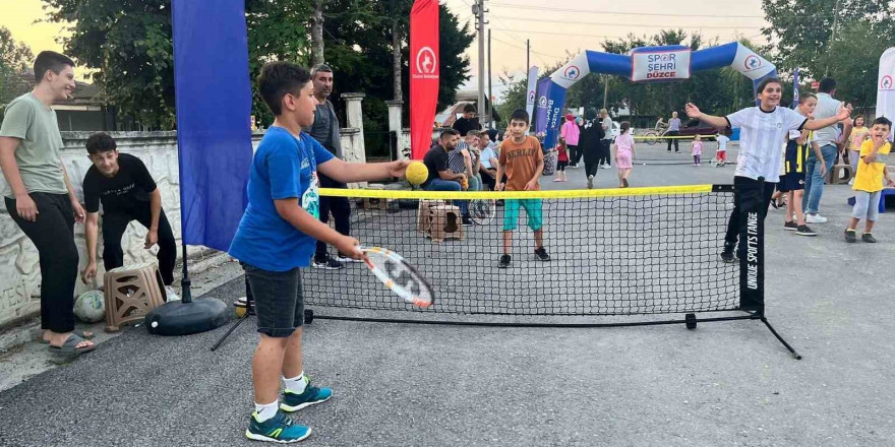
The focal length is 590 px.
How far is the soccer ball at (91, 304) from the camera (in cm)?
523.0
